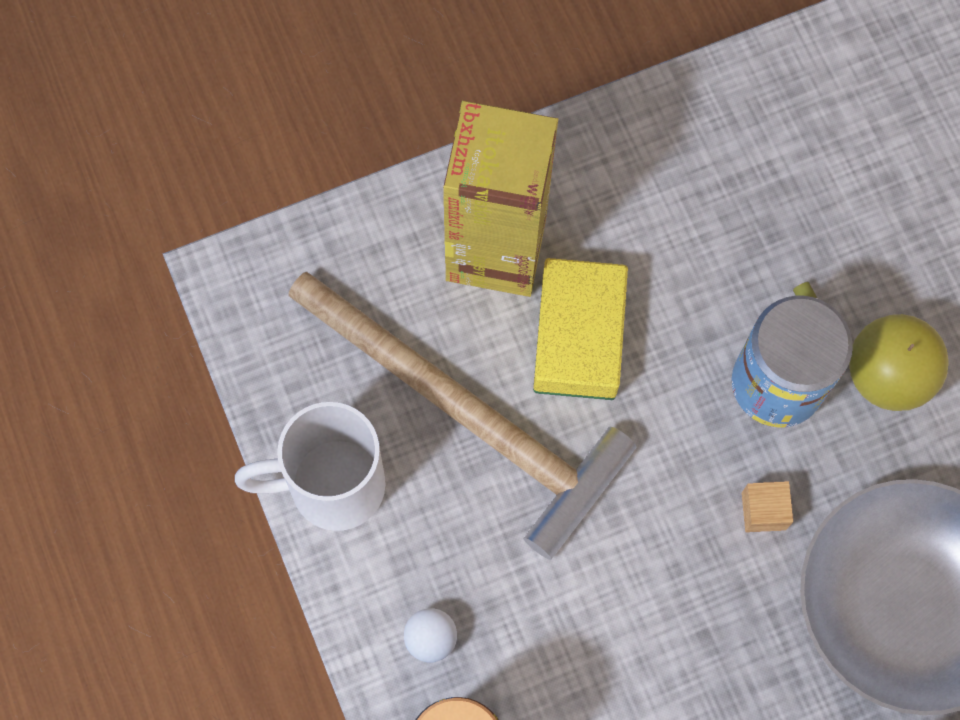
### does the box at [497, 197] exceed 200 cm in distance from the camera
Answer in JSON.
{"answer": false}

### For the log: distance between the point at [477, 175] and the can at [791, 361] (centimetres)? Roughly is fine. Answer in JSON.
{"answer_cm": 27}

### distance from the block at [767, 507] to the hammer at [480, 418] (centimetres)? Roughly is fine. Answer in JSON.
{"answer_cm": 23}

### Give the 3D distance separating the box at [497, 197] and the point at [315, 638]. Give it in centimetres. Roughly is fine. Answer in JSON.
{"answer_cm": 37}

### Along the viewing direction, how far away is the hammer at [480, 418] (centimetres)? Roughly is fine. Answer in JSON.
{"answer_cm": 136}

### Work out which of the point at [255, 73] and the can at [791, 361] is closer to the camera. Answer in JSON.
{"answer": "can at [791, 361]"}

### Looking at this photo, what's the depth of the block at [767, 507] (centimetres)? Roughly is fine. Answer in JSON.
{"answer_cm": 134}

